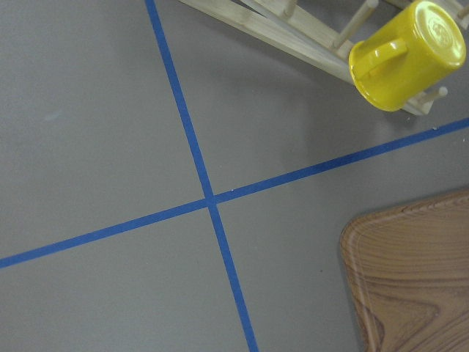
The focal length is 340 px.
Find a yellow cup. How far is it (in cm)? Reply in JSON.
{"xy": [419, 47], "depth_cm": 26.6}
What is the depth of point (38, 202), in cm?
37.8
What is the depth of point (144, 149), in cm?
37.8
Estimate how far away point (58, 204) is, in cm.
37.8
